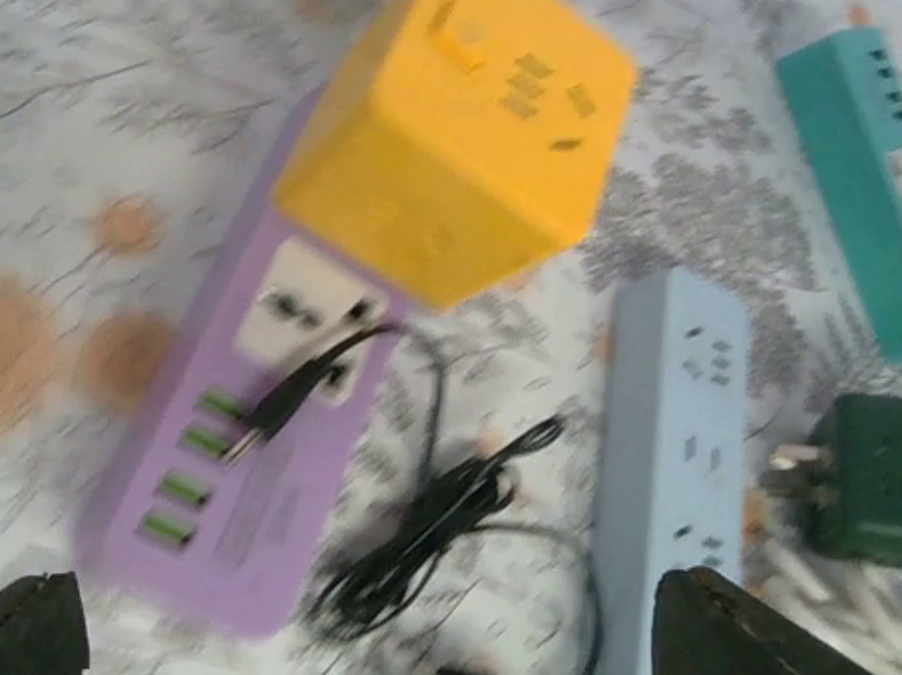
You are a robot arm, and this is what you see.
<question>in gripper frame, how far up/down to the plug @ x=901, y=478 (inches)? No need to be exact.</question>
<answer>4 in down.</answer>
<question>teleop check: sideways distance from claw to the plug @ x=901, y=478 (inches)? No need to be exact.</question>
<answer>8 in right.</answer>
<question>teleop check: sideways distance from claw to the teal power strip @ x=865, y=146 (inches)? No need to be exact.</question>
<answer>9 in right.</answer>
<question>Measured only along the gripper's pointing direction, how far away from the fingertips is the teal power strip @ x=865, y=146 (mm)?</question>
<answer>320 mm.</answer>
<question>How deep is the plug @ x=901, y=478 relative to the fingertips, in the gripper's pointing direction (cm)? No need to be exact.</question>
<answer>18 cm.</answer>
